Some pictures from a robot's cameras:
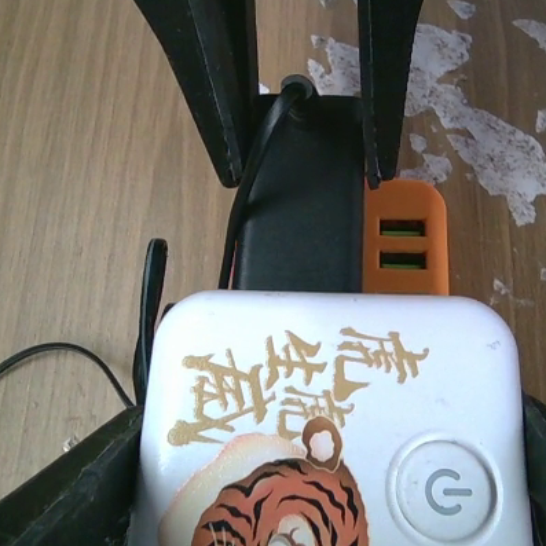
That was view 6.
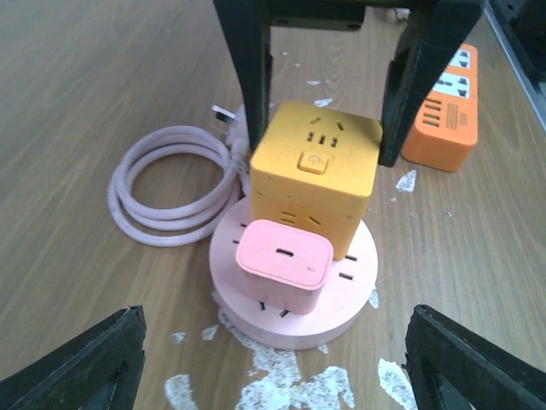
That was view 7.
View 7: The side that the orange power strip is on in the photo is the right.
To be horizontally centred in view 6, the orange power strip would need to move left.
